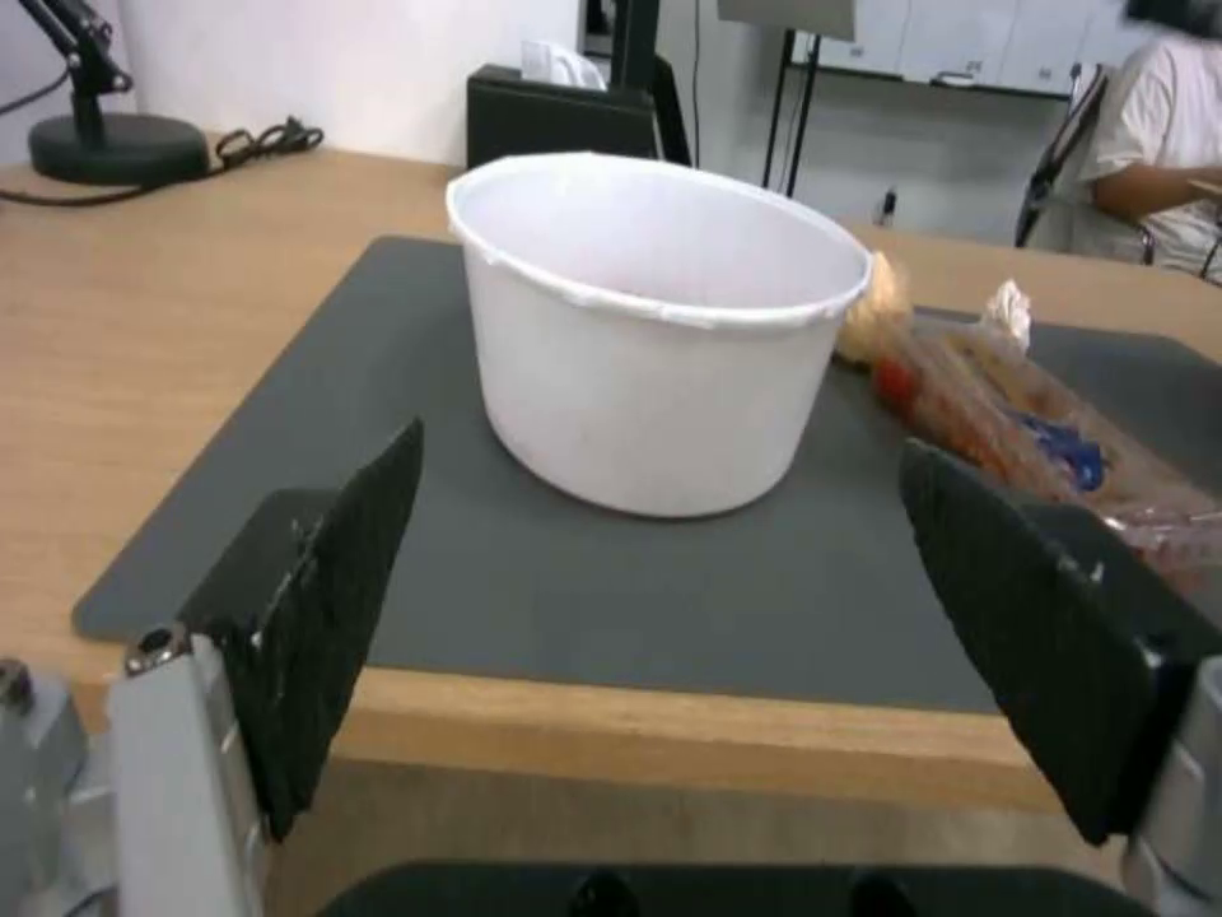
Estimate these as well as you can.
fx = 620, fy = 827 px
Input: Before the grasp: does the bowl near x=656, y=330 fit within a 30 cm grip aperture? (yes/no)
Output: Yes.
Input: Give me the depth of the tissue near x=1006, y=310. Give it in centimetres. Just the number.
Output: 50.6
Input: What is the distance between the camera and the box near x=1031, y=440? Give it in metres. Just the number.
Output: 0.343
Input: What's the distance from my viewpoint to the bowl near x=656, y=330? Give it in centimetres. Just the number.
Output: 26.9
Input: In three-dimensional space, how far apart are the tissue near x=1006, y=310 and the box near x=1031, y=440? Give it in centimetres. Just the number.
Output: 20.4
